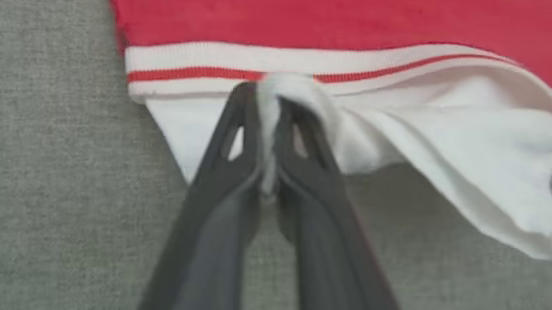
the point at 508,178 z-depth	0.14 meters
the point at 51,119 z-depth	0.14 meters
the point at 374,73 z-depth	0.17 meters
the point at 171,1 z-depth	0.16 meters
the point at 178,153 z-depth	0.14 meters
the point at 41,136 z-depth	0.14 meters
